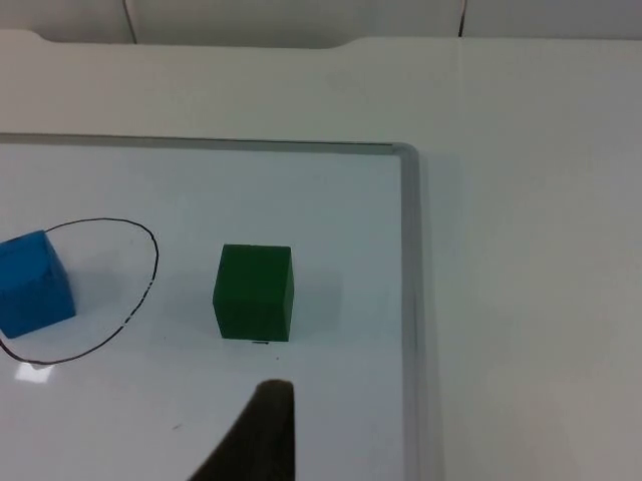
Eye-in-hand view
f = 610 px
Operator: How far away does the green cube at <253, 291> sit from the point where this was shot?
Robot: ~39.9 cm
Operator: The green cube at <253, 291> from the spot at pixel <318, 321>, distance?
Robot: ~6.7 cm
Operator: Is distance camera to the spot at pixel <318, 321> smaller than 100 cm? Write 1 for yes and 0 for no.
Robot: 1
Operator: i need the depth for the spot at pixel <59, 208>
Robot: ~52.9 cm
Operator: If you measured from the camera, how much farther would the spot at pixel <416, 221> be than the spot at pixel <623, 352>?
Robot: ~8.4 cm
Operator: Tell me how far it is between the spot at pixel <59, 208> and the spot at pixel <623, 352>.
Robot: ~45.6 cm
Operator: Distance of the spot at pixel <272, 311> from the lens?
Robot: ~40.2 cm
